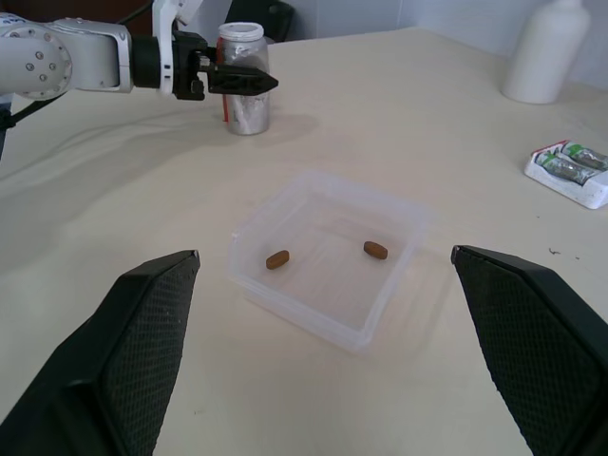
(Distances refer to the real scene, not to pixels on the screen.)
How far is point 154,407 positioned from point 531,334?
2.85 inches

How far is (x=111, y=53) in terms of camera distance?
0.316m

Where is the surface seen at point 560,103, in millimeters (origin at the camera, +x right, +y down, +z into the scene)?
(357, -169, 502)

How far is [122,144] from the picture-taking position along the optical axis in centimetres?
39.8

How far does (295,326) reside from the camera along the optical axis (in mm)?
231

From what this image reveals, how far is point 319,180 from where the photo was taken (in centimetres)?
33.9

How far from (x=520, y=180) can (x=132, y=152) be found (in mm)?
390

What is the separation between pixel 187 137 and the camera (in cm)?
41.0

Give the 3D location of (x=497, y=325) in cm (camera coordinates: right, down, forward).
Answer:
(4.3, 2.1, 8.0)

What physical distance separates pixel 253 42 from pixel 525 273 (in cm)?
36.7

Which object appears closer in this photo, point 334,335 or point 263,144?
point 334,335

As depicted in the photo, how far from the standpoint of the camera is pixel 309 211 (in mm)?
316

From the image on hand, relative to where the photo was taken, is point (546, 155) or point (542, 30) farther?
point (542, 30)

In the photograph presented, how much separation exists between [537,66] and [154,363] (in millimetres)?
572

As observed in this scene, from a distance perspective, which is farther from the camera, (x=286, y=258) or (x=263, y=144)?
(x=263, y=144)

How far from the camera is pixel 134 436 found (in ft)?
0.208

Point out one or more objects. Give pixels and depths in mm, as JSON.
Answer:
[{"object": "box", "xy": [313, 323], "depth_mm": 224}]

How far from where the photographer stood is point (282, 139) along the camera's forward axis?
411mm
